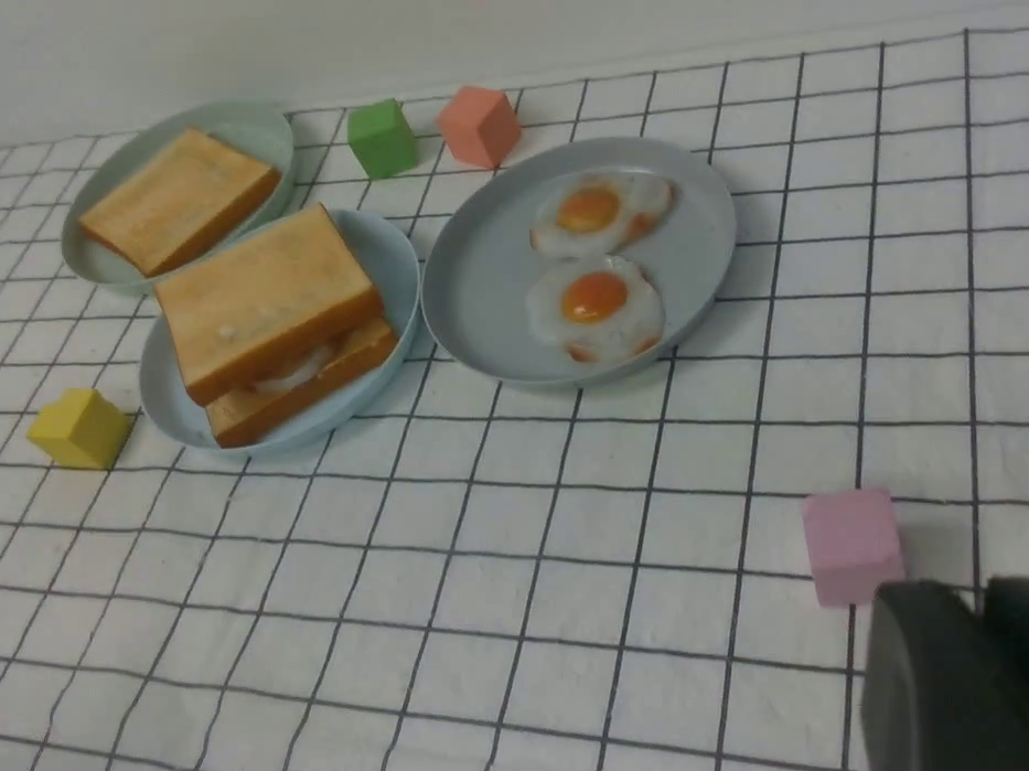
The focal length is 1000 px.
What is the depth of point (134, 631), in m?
0.526
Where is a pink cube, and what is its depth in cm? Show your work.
Location: (854, 546)
Edge pixels: (846, 492), (864, 604)
Size in the image = √((864 - 846)² + (604 - 492)²) = 113 px
Actual size ≈ 4.7 cm
Distance from the camera = focal length × actual size / size in the image = 1000 × 4.7 / 113 = 41.6 cm
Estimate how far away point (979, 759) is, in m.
0.082
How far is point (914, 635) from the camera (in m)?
0.096
